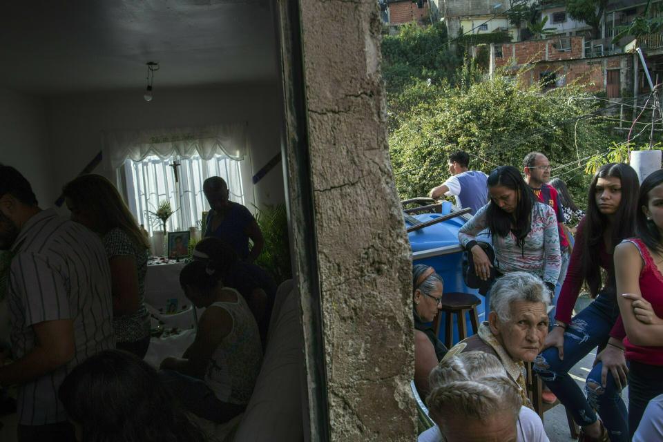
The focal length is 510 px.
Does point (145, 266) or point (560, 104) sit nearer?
point (145, 266)

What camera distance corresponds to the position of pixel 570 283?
9.59 feet

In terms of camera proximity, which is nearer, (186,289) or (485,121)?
(186,289)

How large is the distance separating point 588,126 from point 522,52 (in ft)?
44.7

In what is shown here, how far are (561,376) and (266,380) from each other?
5.22 feet

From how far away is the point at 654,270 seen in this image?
222 cm

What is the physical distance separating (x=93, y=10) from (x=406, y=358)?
12.9ft

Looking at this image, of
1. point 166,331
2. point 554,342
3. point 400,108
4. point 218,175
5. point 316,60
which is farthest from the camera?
point 400,108

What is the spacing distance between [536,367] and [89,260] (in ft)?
7.62

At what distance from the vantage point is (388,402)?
134cm

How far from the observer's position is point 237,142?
8344 millimetres

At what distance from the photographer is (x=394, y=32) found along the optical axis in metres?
37.7

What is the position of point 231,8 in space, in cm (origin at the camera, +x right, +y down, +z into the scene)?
(-82, -175, 416)

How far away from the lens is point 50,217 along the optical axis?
2.11m

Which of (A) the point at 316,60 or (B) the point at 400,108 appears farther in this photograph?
(B) the point at 400,108

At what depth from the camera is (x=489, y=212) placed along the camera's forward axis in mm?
3473

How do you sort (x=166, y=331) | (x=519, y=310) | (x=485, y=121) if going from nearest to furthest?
1. (x=519, y=310)
2. (x=166, y=331)
3. (x=485, y=121)

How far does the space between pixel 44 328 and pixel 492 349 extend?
71.6 inches

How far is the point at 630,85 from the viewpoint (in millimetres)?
25656

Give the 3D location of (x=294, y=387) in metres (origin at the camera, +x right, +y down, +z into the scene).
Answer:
(-0.16, 0.70, 2.12)

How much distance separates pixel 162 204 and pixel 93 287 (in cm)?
638

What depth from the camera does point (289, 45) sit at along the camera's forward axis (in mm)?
1302

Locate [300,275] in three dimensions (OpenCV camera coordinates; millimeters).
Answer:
(-83, 145, 1340)
